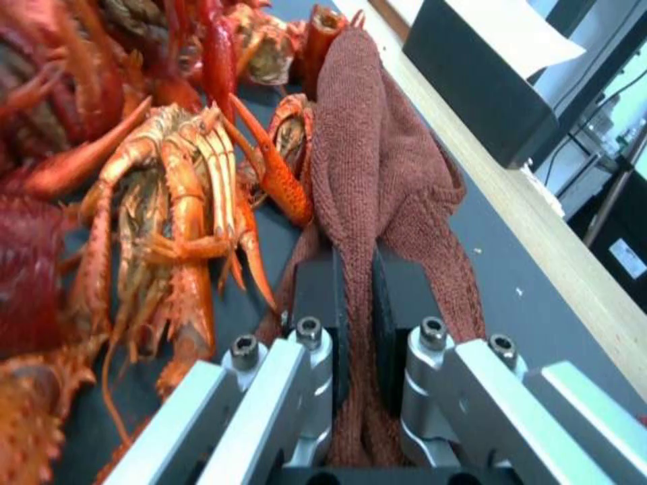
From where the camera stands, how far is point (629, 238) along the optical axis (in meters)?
1.980

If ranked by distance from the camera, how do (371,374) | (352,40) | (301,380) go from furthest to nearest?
(352,40) > (371,374) > (301,380)

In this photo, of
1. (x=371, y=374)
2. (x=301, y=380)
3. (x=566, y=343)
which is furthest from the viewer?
(x=566, y=343)

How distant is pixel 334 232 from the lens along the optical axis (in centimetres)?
12.2

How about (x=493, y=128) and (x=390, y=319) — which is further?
(x=493, y=128)

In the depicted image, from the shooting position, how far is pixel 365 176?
12.9 cm

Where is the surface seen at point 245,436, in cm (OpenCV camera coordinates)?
(-1.4, 2.7, 6.1)

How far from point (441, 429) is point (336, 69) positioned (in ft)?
0.393

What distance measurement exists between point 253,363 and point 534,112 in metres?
0.470

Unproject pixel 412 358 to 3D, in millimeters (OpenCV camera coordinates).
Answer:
(22, 22, 83)

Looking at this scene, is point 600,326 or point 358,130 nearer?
point 358,130

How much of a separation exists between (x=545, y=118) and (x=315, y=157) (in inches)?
16.36

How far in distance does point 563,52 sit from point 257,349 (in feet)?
1.948

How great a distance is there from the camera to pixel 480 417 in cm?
6.8

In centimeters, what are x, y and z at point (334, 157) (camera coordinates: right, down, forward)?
(0.4, -2.6, 13.2)

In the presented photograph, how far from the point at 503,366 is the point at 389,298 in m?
0.034

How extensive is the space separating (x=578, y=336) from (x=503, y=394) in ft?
0.808

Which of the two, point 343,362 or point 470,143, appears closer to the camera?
point 343,362

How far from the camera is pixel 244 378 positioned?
0.271ft

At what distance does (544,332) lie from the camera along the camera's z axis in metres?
0.223

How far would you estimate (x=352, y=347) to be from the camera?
0.355 feet

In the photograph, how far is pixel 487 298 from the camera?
8.12 inches

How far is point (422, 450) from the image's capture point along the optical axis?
8.7 centimetres
